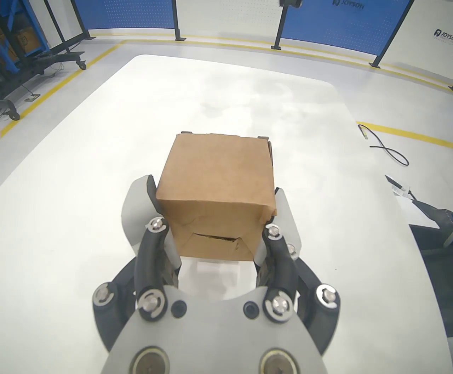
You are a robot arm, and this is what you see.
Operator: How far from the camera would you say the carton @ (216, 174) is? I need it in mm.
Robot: The camera is 115 mm from the carton @ (216, 174).
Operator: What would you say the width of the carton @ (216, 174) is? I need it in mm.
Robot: Somewhere near 72 mm.
